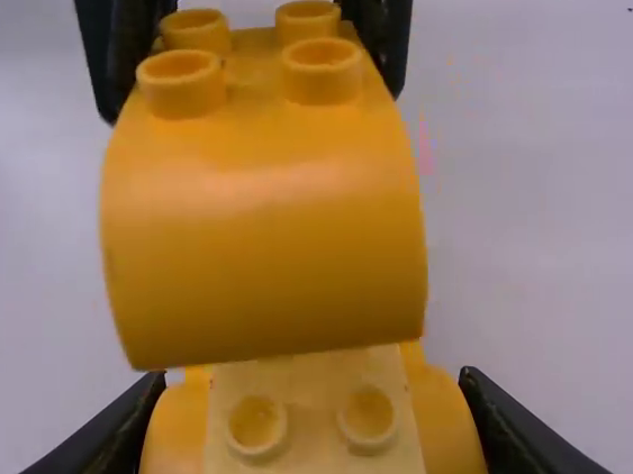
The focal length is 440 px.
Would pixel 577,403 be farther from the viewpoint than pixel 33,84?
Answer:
No.
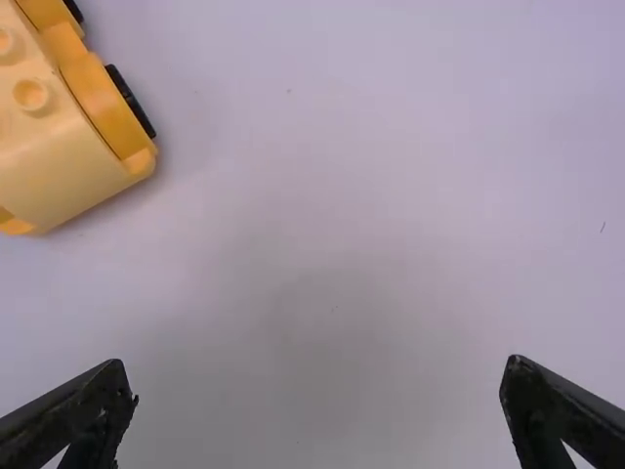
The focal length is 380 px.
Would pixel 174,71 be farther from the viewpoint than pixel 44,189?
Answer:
Yes.
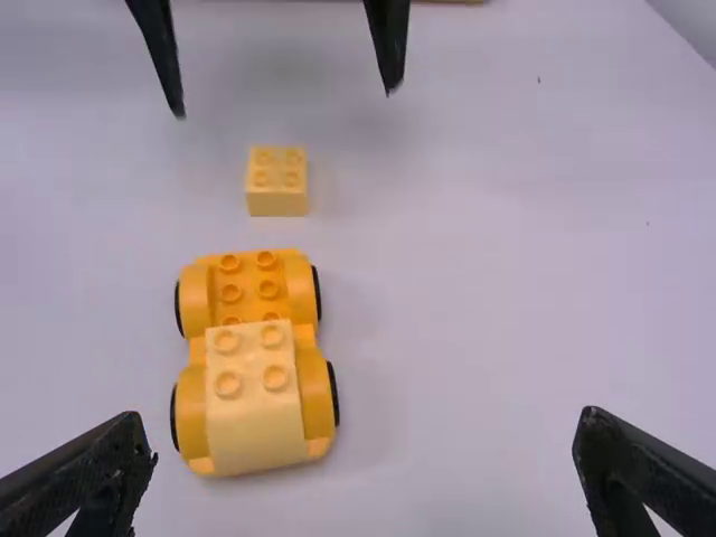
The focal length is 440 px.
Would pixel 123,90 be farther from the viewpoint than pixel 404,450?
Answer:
Yes.
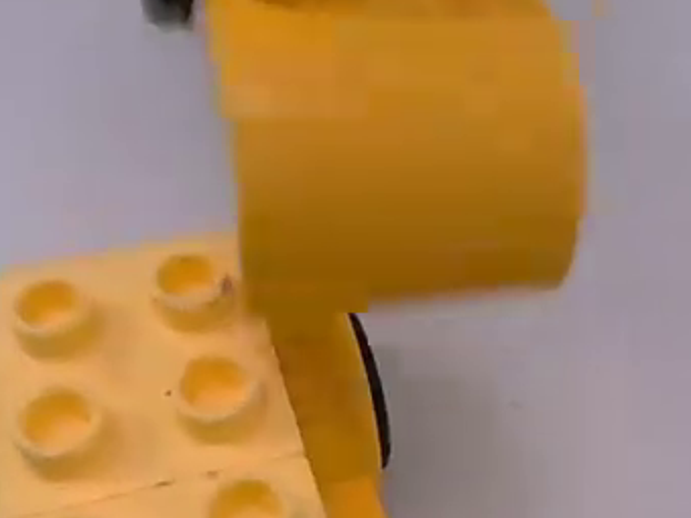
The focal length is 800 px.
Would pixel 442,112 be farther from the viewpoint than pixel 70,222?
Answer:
No.
